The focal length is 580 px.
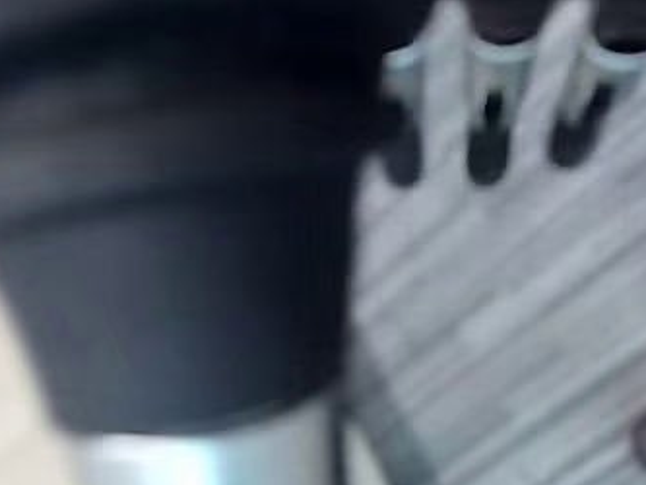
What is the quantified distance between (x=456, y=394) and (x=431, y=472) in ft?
0.28

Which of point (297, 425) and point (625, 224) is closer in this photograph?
point (297, 425)

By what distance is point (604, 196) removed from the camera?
55.7 centimetres

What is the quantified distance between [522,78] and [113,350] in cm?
10.8

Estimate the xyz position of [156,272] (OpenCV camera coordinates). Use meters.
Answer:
(-0.014, 0.003, 0.052)

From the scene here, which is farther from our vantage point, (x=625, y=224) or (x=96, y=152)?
(x=625, y=224)

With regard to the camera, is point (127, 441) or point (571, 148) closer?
point (127, 441)

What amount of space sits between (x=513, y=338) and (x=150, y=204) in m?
0.56

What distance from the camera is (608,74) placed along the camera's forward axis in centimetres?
11.9

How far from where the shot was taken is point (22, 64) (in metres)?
0.05

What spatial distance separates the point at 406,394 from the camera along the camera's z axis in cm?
61.9

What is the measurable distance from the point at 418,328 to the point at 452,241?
0.10m

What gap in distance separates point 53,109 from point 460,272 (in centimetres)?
60.3

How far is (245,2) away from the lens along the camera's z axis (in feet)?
0.16

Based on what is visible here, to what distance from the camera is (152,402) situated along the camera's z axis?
55mm

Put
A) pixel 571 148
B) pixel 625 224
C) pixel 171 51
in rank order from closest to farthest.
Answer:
pixel 171 51 → pixel 571 148 → pixel 625 224

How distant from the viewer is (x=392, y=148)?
0.413 feet

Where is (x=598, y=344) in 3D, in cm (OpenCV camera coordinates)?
(25.8, 9.5, 51.5)

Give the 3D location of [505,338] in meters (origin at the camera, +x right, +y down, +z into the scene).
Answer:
(0.185, 0.098, 0.572)

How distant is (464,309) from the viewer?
1.999 feet

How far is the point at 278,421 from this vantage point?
5.6cm

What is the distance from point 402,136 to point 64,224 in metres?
0.09

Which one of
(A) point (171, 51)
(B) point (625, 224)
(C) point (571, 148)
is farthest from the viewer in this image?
(B) point (625, 224)
